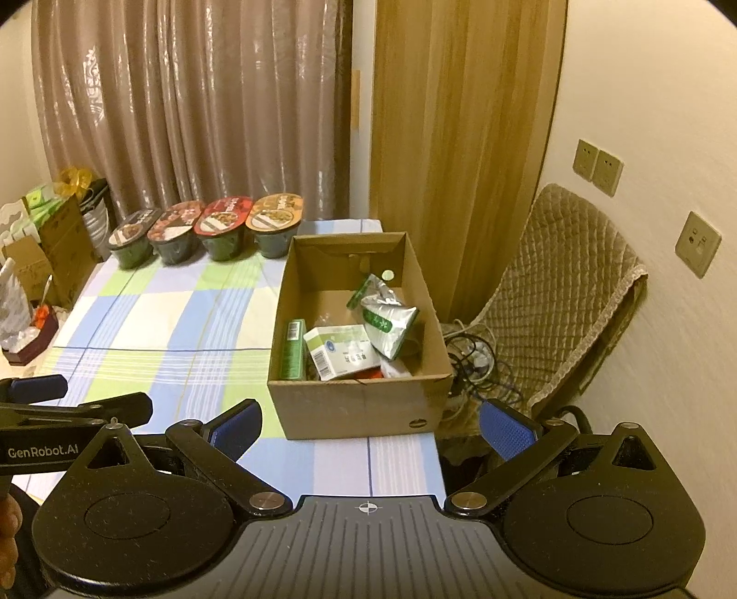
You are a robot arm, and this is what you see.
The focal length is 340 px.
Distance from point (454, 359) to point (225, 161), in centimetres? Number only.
142.9

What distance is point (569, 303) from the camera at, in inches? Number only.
27.6

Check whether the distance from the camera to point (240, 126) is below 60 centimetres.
No

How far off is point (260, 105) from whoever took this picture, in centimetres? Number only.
135.6

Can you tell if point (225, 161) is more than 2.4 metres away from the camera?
No

